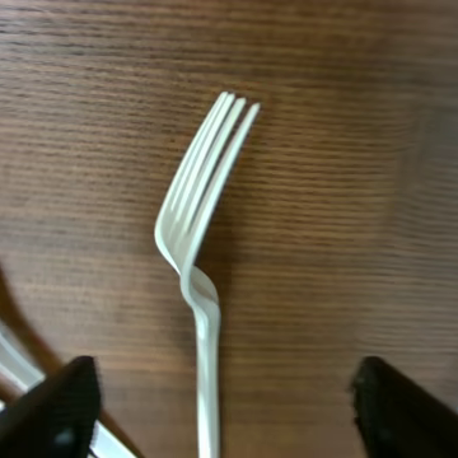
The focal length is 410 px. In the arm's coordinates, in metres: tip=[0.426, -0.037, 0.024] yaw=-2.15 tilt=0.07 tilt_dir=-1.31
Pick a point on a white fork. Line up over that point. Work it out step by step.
White fork: at (185, 227)
Spot straight below the gripper: (223, 294)
Error right in the picture ≈ -0.011 m
Error up in the picture ≈ 0.023 m
Picture right, in the arm's axes = (cos(yaw), sin(yaw)) = (cos(-2.15), sin(-2.15)) = (-0.547, -0.837)
Picture up, in the arm's axes = (-sin(yaw), cos(yaw)) = (0.837, -0.547)
Move = error right * picture right + error up * picture up = -0.011 * (-0.547, -0.837) + 0.023 * (0.837, -0.547) = (0.025, -0.003) m
Target = tip + move = (0.426, -0.037) + (0.025, -0.003) = (0.451, -0.040) m
Length of the move = sqrt(0.025^2 + (-0.003)^2) = 0.025 m
Lined up already (within 0.02 m)? 0.025 >= 0.02, so no
